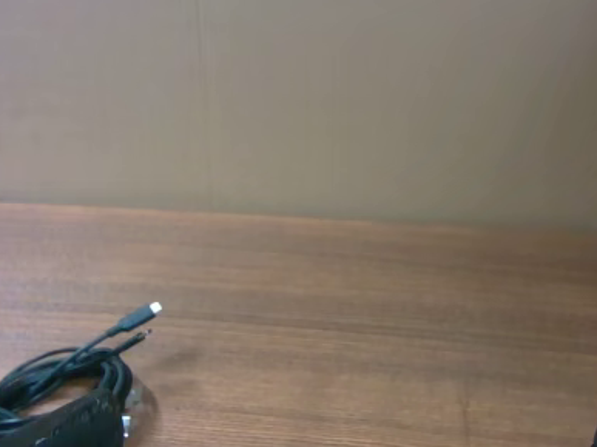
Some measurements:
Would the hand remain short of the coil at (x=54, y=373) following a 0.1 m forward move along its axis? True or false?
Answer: True
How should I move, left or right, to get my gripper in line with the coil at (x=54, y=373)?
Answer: left
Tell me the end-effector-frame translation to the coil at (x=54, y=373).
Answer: Left: 0.216 m, down: 0.159 m, forward: 0.197 m
